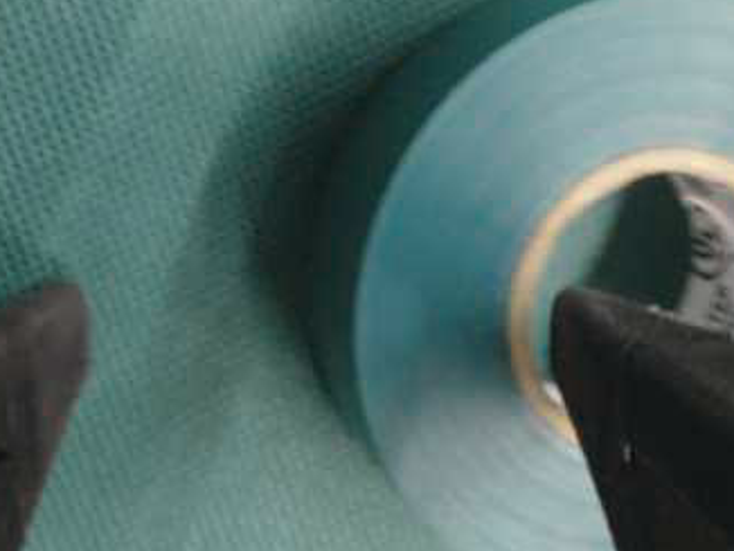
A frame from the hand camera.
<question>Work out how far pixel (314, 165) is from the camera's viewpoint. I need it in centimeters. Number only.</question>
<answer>16.8</answer>
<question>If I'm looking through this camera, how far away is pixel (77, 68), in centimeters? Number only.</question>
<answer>15.5</answer>
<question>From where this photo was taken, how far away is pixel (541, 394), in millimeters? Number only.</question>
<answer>165</answer>
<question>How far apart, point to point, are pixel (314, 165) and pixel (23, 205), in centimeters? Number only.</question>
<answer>3.4</answer>
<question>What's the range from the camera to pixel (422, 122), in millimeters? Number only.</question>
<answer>153</answer>
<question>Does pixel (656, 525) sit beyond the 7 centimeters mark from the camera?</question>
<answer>Yep</answer>
